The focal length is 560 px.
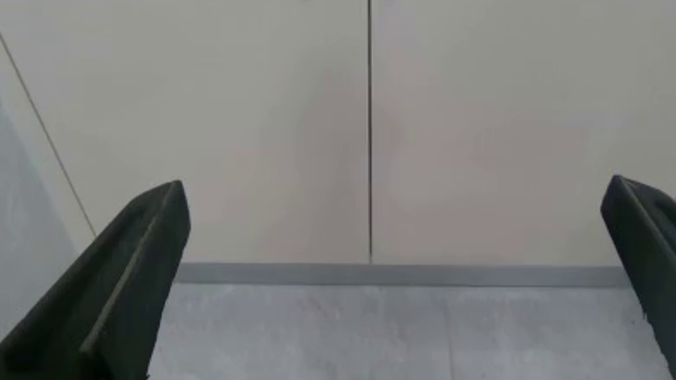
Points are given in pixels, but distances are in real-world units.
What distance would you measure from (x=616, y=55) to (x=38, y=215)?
2.530ft

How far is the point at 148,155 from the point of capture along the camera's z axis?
29.98 inches

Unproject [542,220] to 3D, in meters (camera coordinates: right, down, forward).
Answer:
(0.304, 0.046, 0.819)

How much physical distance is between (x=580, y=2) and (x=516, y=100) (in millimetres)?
131

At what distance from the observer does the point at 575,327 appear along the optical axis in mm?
922

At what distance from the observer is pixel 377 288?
1000 mm

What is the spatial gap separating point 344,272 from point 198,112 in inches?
16.14

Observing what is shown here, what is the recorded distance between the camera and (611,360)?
87.5 centimetres

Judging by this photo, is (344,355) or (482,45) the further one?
(344,355)

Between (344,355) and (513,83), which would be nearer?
(513,83)

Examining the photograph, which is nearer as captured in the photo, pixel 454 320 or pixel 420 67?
pixel 420 67

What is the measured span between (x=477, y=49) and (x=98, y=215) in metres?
0.584

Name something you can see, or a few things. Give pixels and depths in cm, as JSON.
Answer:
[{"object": "floor", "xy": [377, 372], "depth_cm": 87.9}]

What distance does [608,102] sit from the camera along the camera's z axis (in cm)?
67.8

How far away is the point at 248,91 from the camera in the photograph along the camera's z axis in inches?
27.25

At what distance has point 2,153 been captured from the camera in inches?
27.88

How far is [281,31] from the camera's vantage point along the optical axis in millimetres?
639

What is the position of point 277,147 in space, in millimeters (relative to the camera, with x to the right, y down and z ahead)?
(-78, -56, 748)
